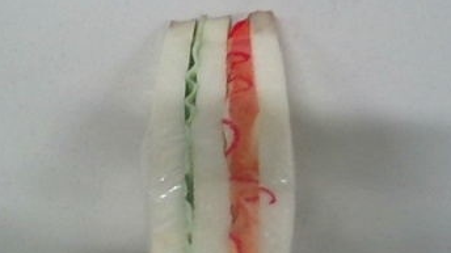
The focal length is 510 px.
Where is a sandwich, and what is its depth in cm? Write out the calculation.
Pixel: (219, 211)
Opposite edges: (147, 231), (294, 228)
Size in the image = sqrt((294 - 147)**2 + (231 - 228)**2) = 147 px
Physical size ~ 4.7 cm
Distance from the camera = focal length * physical size / size in the image = 510 * 4.7 / 147 = 16.3 cm
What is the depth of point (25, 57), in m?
0.21
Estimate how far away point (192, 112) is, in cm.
16.6
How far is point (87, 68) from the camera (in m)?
0.22
